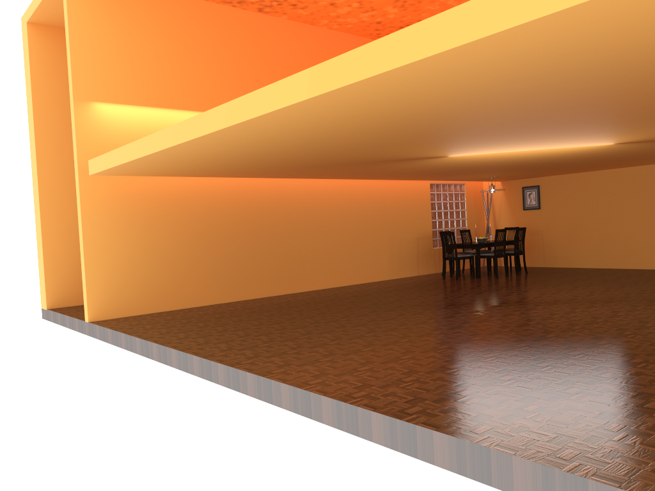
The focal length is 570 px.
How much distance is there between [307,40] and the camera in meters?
8.92

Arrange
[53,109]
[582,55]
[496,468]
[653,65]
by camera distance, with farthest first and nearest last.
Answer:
[53,109] → [653,65] → [582,55] → [496,468]

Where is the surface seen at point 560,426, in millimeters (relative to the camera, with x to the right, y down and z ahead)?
(1074, 835, 2612)

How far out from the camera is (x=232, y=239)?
804 centimetres

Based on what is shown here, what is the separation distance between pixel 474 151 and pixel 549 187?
515 centimetres

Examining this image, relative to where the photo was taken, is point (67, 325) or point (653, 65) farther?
point (67, 325)

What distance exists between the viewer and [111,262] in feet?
22.9

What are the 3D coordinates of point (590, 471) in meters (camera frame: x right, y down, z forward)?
(0.99, 0.85, 2.14)

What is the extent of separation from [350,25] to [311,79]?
253 inches

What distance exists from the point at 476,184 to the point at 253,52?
18.2ft

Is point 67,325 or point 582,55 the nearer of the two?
point 582,55

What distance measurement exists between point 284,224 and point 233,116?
188 inches

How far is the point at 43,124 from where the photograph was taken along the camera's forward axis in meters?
8.36

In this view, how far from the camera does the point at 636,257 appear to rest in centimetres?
951

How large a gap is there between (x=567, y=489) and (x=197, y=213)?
6.31 m

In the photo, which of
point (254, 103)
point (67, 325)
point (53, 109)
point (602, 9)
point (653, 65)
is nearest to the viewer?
point (602, 9)

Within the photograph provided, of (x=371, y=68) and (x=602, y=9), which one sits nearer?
(x=602, y=9)

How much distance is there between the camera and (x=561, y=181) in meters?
10.4

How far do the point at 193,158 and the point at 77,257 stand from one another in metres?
4.18

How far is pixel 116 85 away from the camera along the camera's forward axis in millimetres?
7041

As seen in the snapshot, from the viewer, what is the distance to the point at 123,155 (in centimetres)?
555

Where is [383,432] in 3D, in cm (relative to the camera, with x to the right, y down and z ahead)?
(29, 96, 292)

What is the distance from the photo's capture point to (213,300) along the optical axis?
7.85m
